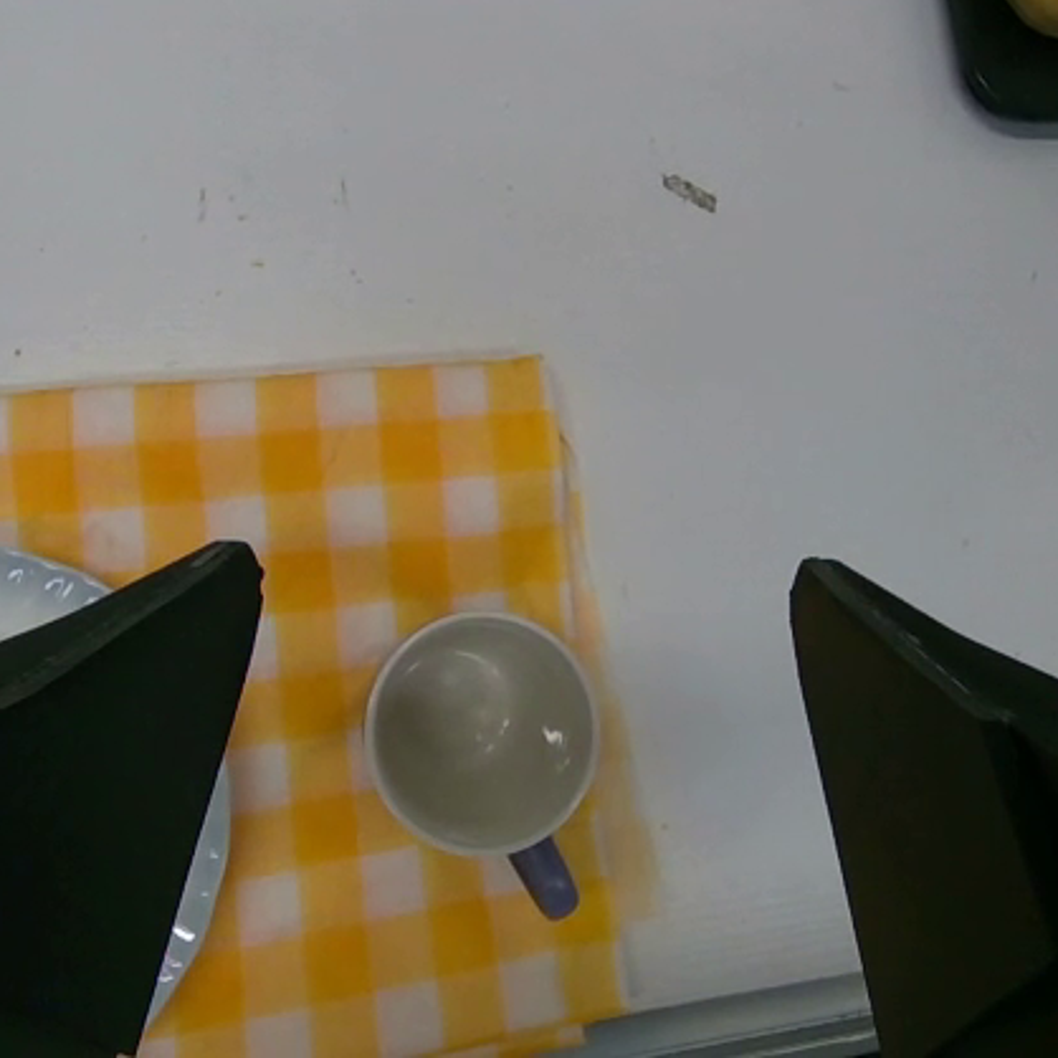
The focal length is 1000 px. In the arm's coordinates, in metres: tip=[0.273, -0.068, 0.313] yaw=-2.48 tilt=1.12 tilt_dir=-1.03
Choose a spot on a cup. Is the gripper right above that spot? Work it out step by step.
Cup: at (484, 715)
Where the gripper would land: (402, 636)
Offset right in the image ~ 0.038 m
Offset up in the image ~ -0.027 m
Image right, in the arm's axes = (cos(yaw), sin(yaw)) = (cos(-2.48), sin(-2.48)) = (-0.789, -0.614)
Image up, in the arm's axes = (-sin(yaw), cos(yaw)) = (0.614, -0.789)
Move = offset right * image right + offset up * image up = 0.038 * (-0.789, -0.614) + (-0.027) * (0.614, -0.789) = (-0.047, -0.002) m
New position = tip + move = (0.273, -0.068) + (-0.047, -0.002) = (0.226, -0.070) m
Distance to move = sqrt((-0.047)**2 + (-0.002)**2) = 0.047 m
Lined up (within 0.02 m)? 0.047 >= 0.02, so no
